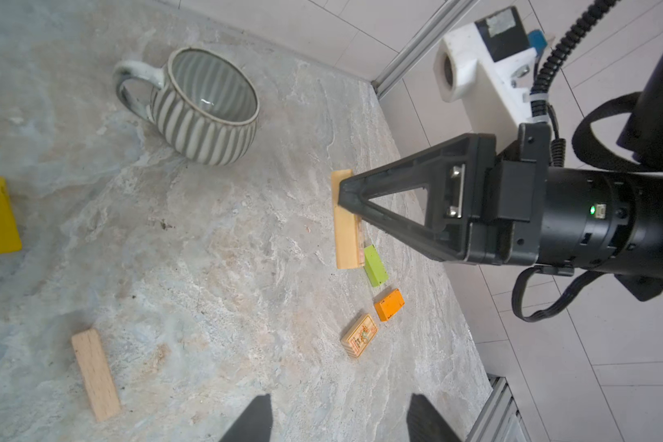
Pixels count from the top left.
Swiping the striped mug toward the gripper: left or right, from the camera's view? right
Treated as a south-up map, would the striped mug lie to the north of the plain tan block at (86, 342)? no
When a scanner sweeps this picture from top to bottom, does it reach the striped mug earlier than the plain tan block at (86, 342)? yes
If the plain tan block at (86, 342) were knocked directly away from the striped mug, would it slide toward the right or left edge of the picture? left
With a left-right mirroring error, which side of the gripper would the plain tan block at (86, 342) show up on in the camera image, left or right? right
